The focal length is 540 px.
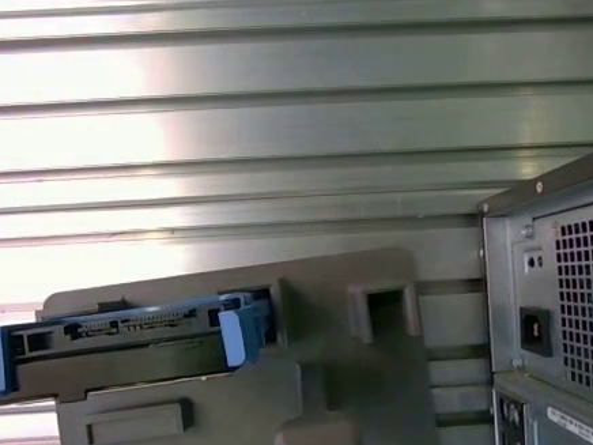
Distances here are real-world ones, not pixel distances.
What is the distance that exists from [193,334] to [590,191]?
165 mm

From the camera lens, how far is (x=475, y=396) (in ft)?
1.024

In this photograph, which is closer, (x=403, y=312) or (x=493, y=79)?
(x=403, y=312)

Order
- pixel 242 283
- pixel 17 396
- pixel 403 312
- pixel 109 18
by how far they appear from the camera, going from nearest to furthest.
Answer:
pixel 17 396, pixel 403 312, pixel 242 283, pixel 109 18

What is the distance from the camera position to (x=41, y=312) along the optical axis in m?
0.315

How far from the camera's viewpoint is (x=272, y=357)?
1.023 feet

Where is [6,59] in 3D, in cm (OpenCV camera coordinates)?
(-17.6, -9.8, 33.9)

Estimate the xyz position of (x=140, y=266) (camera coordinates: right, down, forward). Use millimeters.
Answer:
(-93, 26, 323)

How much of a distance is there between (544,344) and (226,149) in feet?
0.689

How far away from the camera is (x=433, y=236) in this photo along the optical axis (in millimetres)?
324

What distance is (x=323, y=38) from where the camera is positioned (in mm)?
338

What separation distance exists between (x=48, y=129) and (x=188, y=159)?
0.086 metres

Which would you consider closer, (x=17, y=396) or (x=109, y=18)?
(x=17, y=396)

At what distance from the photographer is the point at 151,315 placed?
0.168m

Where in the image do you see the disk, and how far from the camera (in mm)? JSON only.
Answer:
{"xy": [113, 344], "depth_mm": 165}

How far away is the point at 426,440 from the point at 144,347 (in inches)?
8.21

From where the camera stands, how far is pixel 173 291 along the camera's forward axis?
31.7 cm

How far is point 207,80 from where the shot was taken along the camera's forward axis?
0.336 meters
